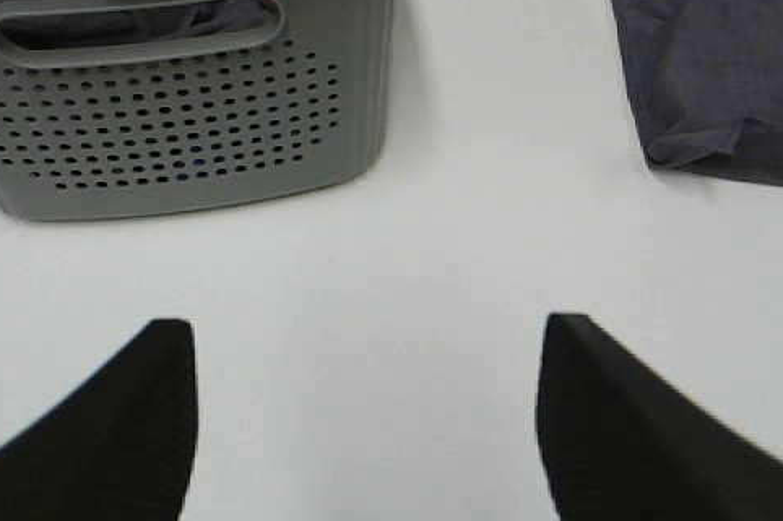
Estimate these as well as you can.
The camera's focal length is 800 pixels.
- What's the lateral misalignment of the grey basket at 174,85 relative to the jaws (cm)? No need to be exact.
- Roughly 8 centimeters left for the grey basket at 174,85.
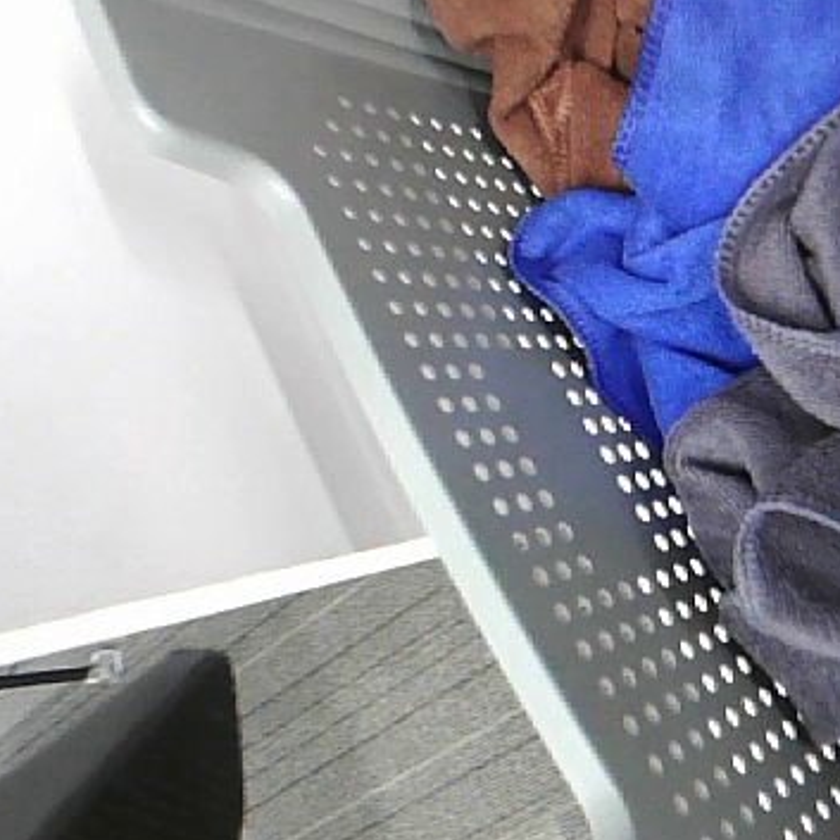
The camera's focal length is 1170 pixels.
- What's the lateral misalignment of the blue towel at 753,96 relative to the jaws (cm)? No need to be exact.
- Roughly 5 centimeters right for the blue towel at 753,96.
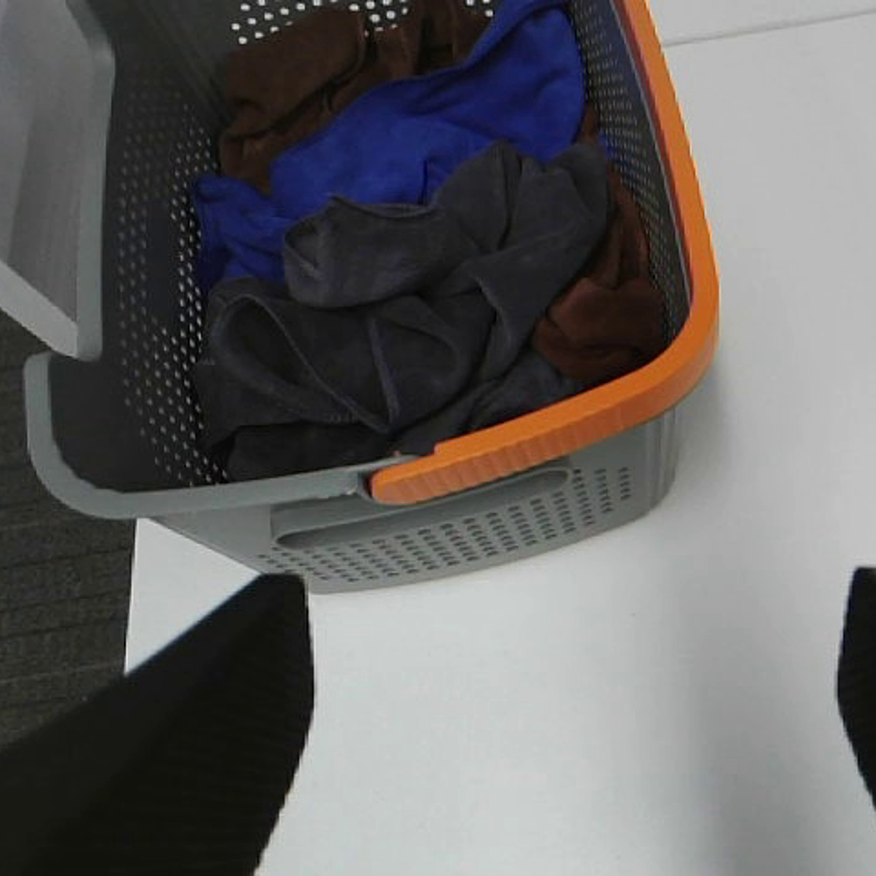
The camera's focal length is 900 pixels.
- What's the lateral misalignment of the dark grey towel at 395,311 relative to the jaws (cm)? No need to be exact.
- Roughly 9 centimeters left for the dark grey towel at 395,311.
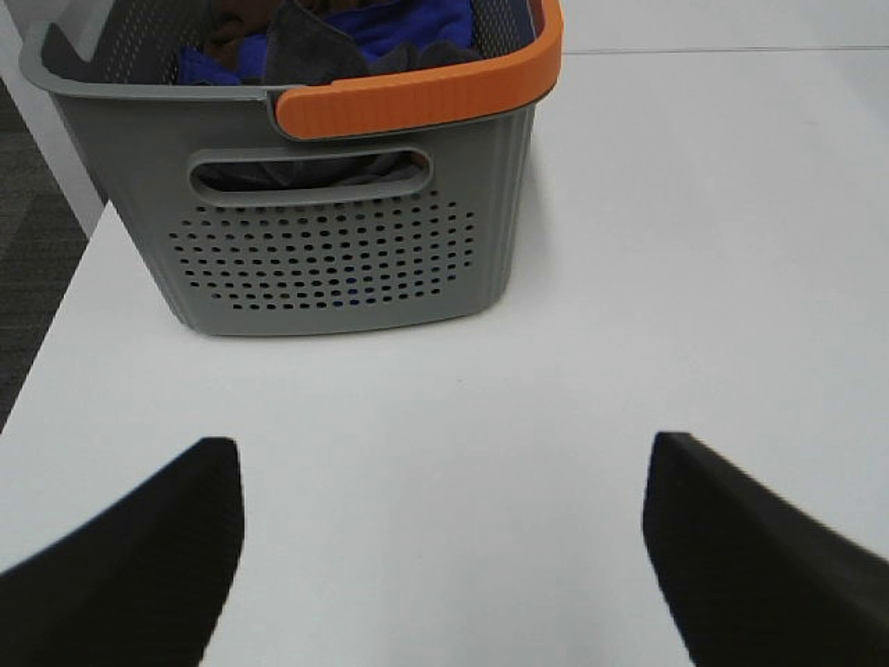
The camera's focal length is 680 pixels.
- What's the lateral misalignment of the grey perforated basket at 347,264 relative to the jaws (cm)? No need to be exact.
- Roughly 5 centimeters left for the grey perforated basket at 347,264.
